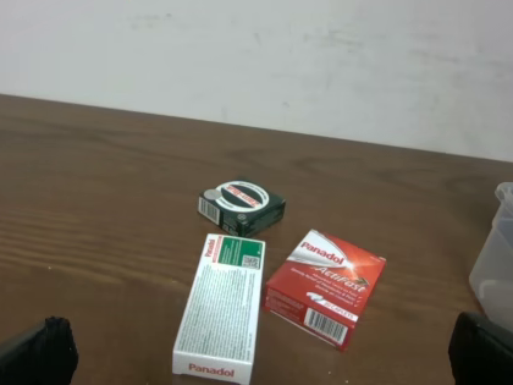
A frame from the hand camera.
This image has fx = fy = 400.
Let me know whether the white panadol box near (216, 335) exceeds 80 mm in width. True or false?
=> false
Distance of the white panadol box near (216, 335) from the lens? Give it in millimetres. Answer in a sentence.
=> The white panadol box near (216, 335) lies at roughly 257 mm from the camera.
